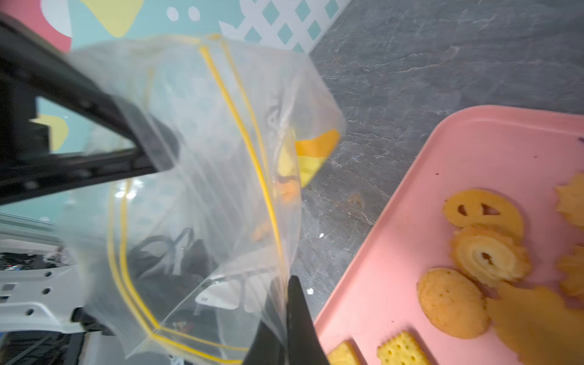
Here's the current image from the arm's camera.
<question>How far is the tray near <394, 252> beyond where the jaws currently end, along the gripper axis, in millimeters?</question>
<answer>Looks like 80 millimeters.</answer>
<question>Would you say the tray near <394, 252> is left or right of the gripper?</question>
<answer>From what I can see, right.</answer>
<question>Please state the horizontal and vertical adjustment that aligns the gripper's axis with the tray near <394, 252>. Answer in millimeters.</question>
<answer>The gripper should go 100 millimeters right and 57 millimeters down.</answer>
